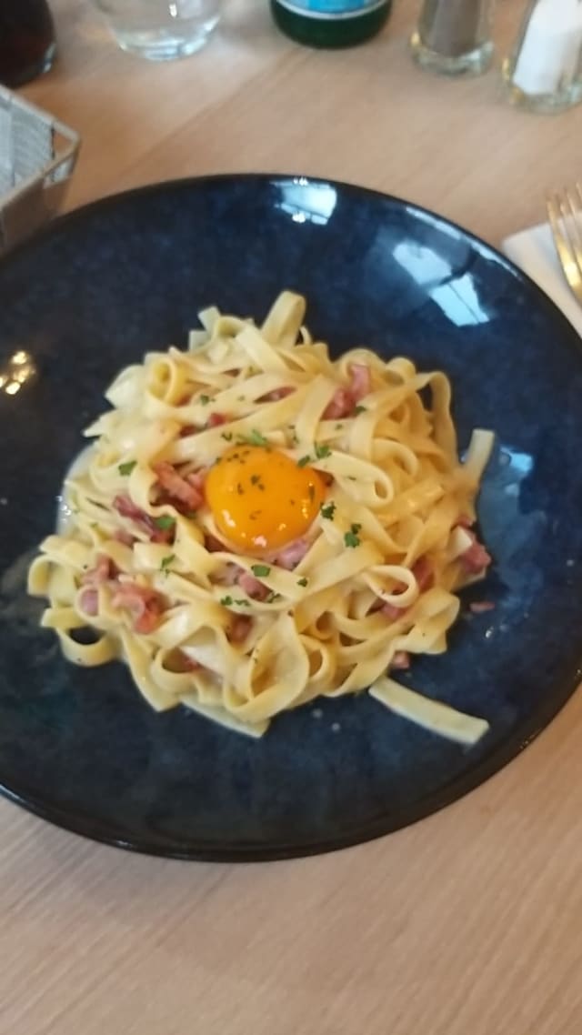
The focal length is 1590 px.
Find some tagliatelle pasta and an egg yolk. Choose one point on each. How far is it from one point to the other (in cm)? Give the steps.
Tagliatelle pasta: at (265, 525), depth ≈ 54.5 cm
Egg yolk: at (262, 497), depth ≈ 54.1 cm
Offset in the image plane ≈ 1.0 cm
Depth offset = 54.5 - 54.1 = 0.4 cm
Total distance = √(offset in the image plane² + depth offset²) = √(1.0² + 0.4²) = 1.1 cm
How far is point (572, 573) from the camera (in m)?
0.511
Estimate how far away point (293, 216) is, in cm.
59.0
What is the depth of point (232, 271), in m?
0.596
